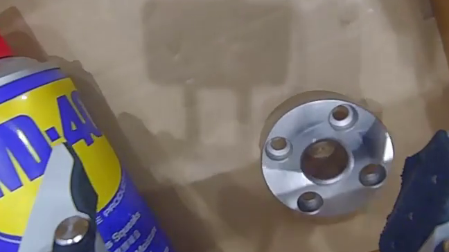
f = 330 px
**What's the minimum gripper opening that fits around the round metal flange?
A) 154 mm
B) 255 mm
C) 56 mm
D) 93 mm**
C

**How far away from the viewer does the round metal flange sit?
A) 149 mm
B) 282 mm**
A

